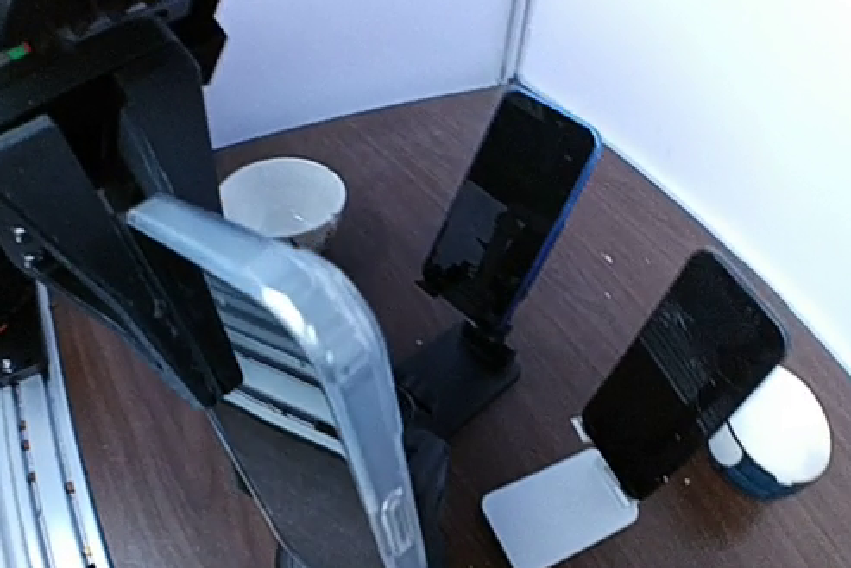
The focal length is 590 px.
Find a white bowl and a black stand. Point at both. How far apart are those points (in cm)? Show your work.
White bowl: at (290, 199), depth ≈ 55.7 cm
Black stand: at (454, 377), depth ≈ 45.9 cm
Offset in the image plane ≈ 21.9 cm
Depth offset = 55.7 - 45.9 = 9.8 cm
Straight-line distance = sqrt(offset in the image plane^2 + depth offset^2) = sqrt(21.9^2 + 9.8^2) = 24.0 cm
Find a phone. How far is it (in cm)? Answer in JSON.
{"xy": [532, 166], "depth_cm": 32.3}
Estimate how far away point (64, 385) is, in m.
0.455
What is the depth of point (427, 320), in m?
0.503
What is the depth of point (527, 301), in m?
0.522
